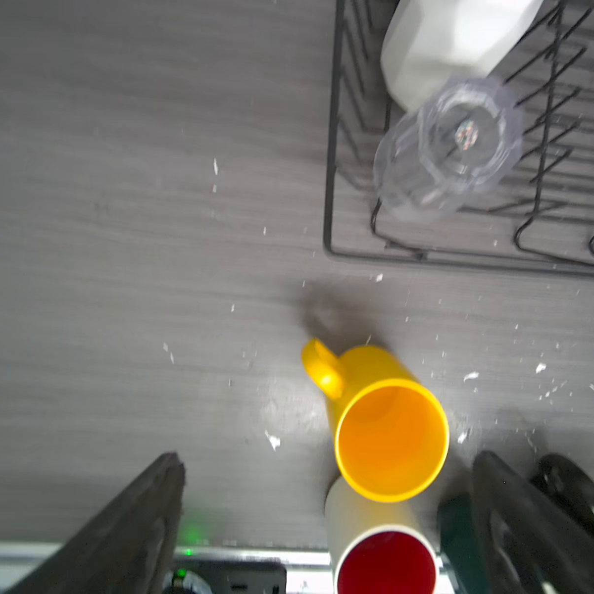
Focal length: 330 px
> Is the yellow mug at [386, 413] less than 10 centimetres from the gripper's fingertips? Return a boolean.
False
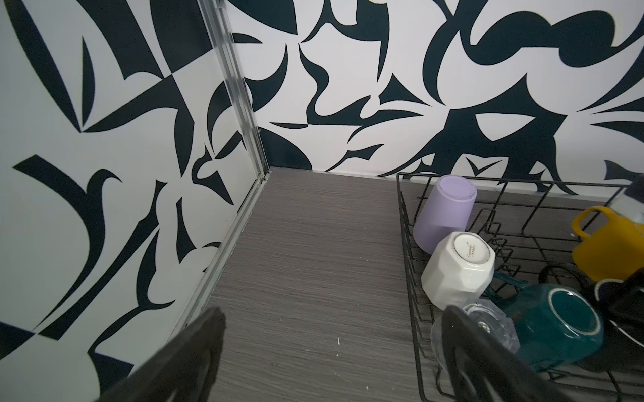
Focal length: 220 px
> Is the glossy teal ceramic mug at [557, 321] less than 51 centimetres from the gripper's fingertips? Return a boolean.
True
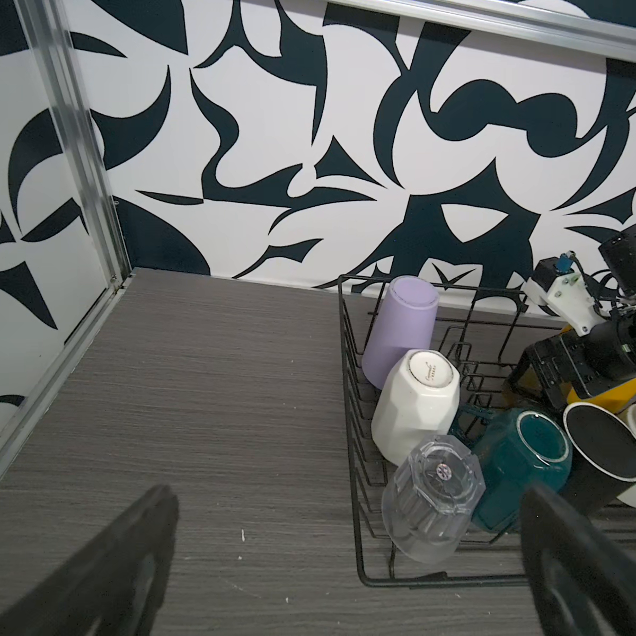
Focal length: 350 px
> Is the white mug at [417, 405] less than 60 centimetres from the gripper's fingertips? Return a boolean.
True
